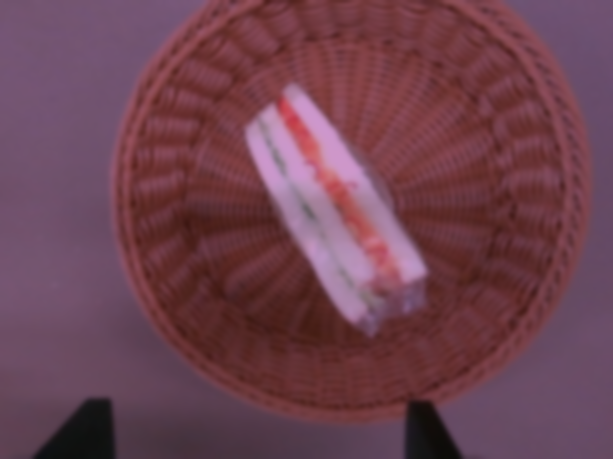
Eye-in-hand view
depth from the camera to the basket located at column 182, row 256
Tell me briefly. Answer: I'd estimate 34.8 cm.
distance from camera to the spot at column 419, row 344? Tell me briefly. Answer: About 35.9 cm.
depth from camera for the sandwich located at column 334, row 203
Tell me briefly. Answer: Somewhere near 26.0 cm.
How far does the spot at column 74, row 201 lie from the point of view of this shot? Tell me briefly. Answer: Its depth is about 36.5 cm.
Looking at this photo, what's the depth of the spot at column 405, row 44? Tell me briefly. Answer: Depth: 31.8 cm.
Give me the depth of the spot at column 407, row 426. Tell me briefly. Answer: 14.1 cm from the camera.
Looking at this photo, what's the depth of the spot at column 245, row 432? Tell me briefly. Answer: I'd say 40.9 cm.
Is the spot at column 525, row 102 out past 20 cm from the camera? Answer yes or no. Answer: yes
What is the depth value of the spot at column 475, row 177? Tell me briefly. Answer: Close to 33.5 cm.
